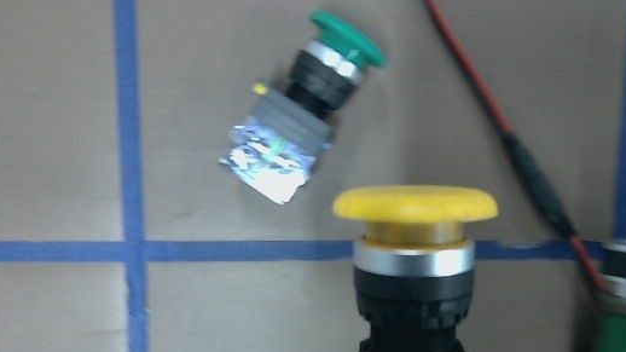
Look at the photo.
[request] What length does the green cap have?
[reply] It measures roughly 35 millimetres.
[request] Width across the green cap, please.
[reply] 12 millimetres wide.
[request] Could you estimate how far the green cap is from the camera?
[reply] The depth is 231 millimetres.
